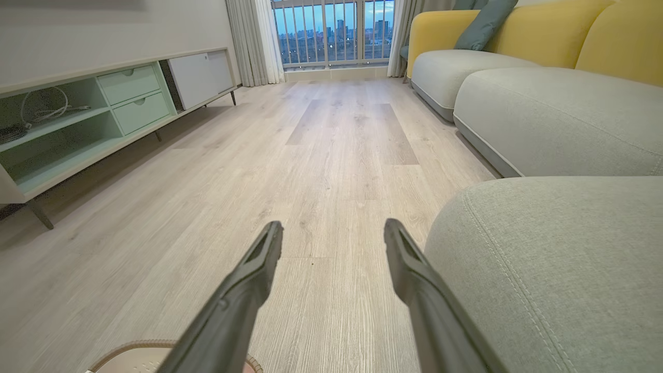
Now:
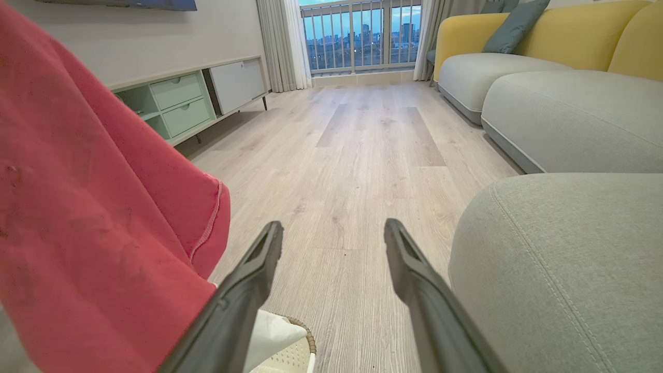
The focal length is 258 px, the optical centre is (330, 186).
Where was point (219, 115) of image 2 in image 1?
[181, 110]
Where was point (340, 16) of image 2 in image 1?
[312, 9]
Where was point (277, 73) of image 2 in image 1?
[247, 67]
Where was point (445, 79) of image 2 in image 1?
[418, 75]
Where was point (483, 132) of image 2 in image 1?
[455, 130]
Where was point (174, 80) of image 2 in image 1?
[126, 72]
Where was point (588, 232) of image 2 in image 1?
[575, 252]
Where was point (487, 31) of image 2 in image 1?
[458, 27]
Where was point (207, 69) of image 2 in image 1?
[165, 61]
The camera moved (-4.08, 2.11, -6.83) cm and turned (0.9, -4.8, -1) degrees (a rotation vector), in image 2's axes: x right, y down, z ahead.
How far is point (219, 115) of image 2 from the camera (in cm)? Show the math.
In image 1: (181, 110)
Lens distortion: small
With the camera's turn undone = (181, 110) rotated by (-0.9, 4.8, 1) degrees = (210, 115)
Parallax in x = 210 - 219 = -9 px, too small to triangulate
Depth ≈ 192.2 cm
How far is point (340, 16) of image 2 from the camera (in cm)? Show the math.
In image 1: (312, 9)
Lens distortion: small
With the camera's turn undone = (312, 9) rotated by (-0.9, 4.8, 1) degrees = (337, 15)
Parallax in x = 337 - 340 = -3 px, too small to triangulate
Depth ≈ 365.0 cm
